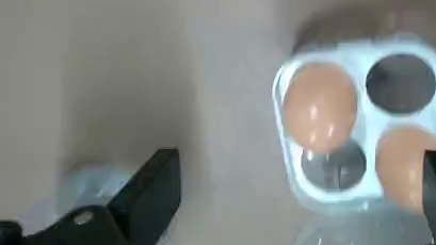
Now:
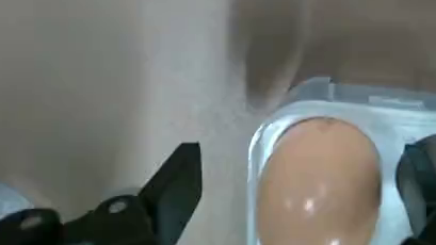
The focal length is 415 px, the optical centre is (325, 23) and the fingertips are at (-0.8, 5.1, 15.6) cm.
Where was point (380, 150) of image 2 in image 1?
[352, 74]
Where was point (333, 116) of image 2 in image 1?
[320, 58]
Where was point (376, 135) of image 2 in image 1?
[348, 66]
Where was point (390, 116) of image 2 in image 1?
[354, 53]
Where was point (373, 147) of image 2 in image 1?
[347, 73]
